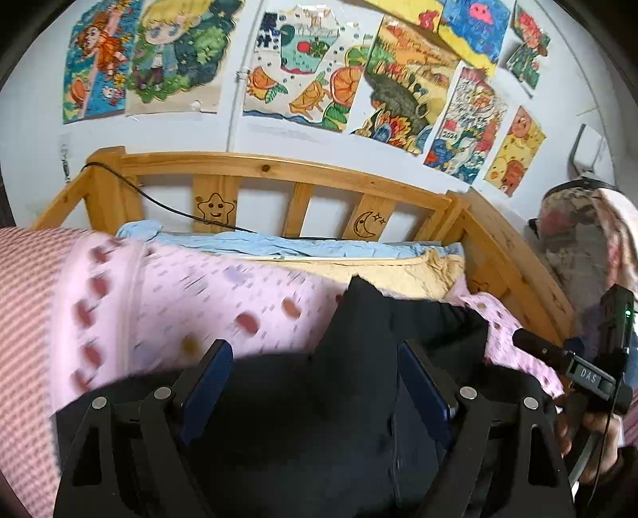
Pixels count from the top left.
Find the distance between the point at [373, 467] and the point at [463, 370]. (Unit: centimetres) A rough figure will do. Return JSON.
Answer:
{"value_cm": 14}
Find the distance between the point at [329, 407] and the point at [210, 392]. (Unit: centimetres) A rough figure will do. Return JSON.
Answer:
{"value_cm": 8}
Find the distance between the point at [441, 188] and the point at [429, 167]. (Unit: centimetres) A rough figure will do. Return JSON.
Answer:
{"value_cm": 10}
Distance of the point at [373, 467] from the lens (centimetres)? A rough figure will do. Return JSON.
Answer:
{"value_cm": 12}
depth of the point at [210, 392]
(Unit: centimetres) A rough figure will do. Return JSON.
Answer:
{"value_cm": 8}
Give me the difference in range between the point at [429, 167] and the point at [414, 392], the first being farther. (Unit: centimetres) A rough figure will do. Return JSON.
Answer:
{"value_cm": 55}
In this picture, how far from the camera is the point at [441, 188] (centimetres)? A rough figure will do. Return JSON.
Answer:
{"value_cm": 70}
